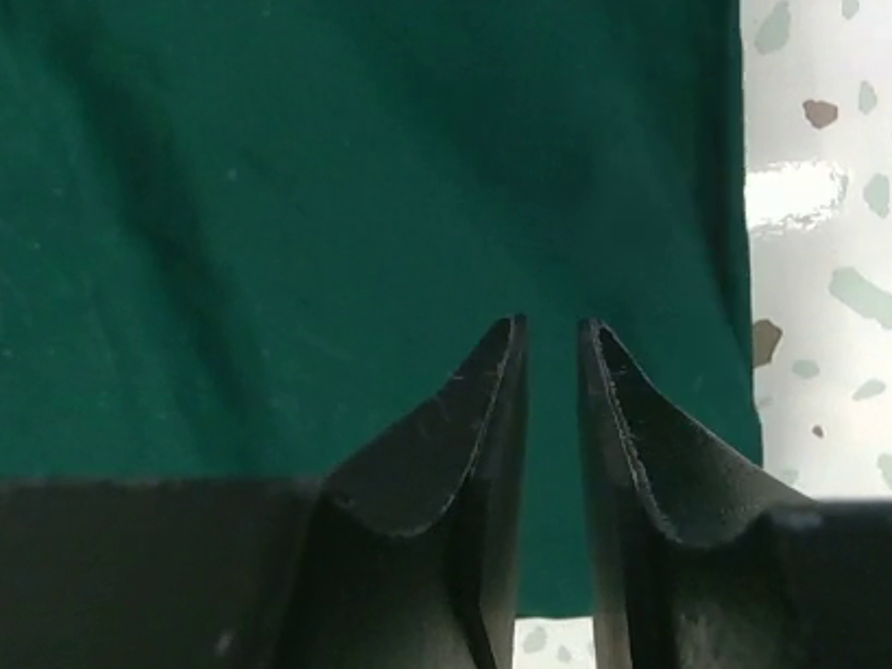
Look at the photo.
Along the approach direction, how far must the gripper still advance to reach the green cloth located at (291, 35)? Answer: 11.8 cm.
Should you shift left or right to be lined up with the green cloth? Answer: Left.
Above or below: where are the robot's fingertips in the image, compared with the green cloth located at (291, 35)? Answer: Below.
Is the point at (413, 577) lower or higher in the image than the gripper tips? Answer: Lower.
